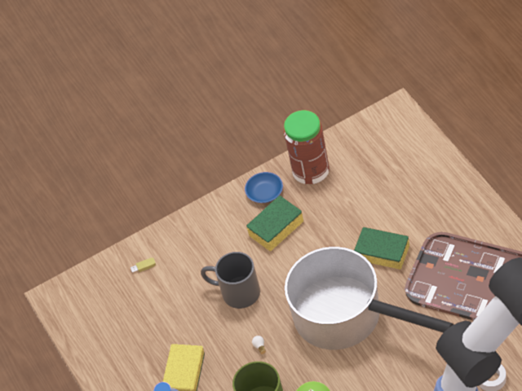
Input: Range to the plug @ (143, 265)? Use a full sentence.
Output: In this image, the depth of the plug @ (143, 265) is roughly 3.24 m.
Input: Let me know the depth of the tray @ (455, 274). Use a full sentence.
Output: In this image, the depth of the tray @ (455, 274) is roughly 3.14 m.
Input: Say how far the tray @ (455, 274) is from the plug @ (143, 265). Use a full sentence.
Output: The vector from the tray @ (455, 274) to the plug @ (143, 265) has a length of 0.61 m.
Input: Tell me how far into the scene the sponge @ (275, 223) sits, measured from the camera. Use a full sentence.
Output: From the lens, the sponge @ (275, 223) is about 3.23 m away.
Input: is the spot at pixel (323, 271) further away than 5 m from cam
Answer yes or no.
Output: No.
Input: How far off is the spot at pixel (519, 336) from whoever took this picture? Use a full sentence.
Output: From the look of it, the spot at pixel (519, 336) is 3.04 m from the camera.
